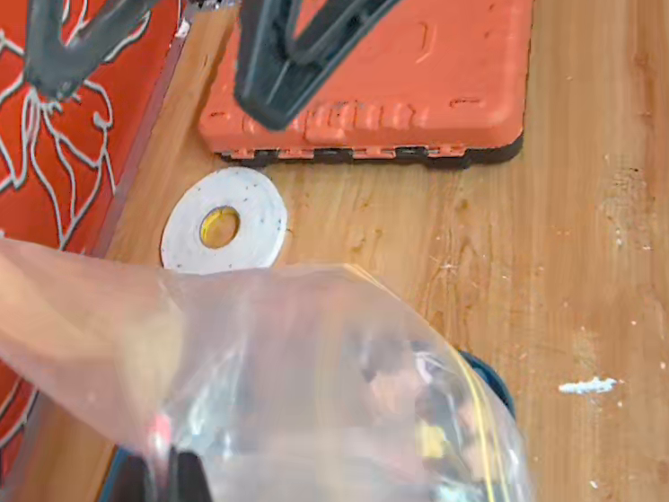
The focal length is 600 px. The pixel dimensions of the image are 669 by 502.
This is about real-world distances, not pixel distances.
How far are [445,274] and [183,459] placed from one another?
1.311 feet

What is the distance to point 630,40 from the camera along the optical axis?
1.698 feet

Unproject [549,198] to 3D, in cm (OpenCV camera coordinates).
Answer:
(13.9, -3.9, 48.3)

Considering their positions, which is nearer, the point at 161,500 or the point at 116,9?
the point at 161,500

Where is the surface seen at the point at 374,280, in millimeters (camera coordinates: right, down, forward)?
(24, 18, 495)

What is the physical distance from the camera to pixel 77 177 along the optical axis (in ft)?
2.011

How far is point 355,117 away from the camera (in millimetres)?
495

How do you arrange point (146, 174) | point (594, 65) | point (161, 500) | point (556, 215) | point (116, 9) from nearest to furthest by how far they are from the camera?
1. point (161, 500)
2. point (116, 9)
3. point (556, 215)
4. point (594, 65)
5. point (146, 174)

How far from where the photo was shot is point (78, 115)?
608mm

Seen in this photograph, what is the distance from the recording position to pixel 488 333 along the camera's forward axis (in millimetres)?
456

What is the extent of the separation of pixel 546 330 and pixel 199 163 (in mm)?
327

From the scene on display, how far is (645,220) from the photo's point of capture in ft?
1.507

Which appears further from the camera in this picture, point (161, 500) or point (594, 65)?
point (594, 65)

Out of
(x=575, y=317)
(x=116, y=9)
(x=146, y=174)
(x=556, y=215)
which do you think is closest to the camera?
(x=116, y=9)

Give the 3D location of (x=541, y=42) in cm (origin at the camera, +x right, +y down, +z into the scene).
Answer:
(15.9, -16.1, 54.1)

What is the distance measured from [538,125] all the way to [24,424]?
0.511 m

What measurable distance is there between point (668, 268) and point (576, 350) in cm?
7.2

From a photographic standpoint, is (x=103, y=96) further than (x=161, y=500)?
Yes

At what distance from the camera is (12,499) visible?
0.504m

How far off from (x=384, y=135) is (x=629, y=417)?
216mm

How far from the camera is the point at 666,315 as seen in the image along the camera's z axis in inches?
17.01

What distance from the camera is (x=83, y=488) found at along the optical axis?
48.9cm

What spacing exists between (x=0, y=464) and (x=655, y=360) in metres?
0.508
